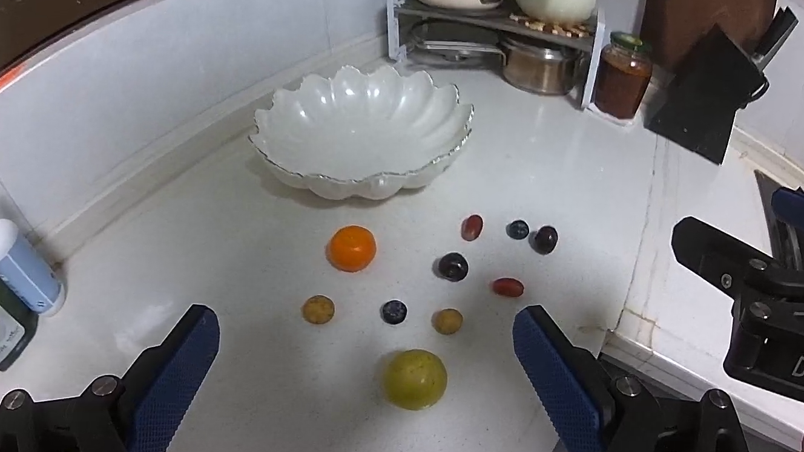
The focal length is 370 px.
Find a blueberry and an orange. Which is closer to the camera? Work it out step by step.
Blueberry: at (393, 311), depth ≈ 31.3 cm
Orange: at (350, 248), depth ≈ 34.5 cm
Compare the depths: 31.3 < 34.5
Closer to the camera: blueberry
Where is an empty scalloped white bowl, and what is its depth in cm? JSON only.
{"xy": [364, 126], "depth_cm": 54.2}
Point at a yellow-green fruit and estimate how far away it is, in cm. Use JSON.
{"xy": [413, 378], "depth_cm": 24.2}
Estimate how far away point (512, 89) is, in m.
0.63
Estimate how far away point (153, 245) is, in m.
0.40
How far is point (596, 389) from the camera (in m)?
0.06
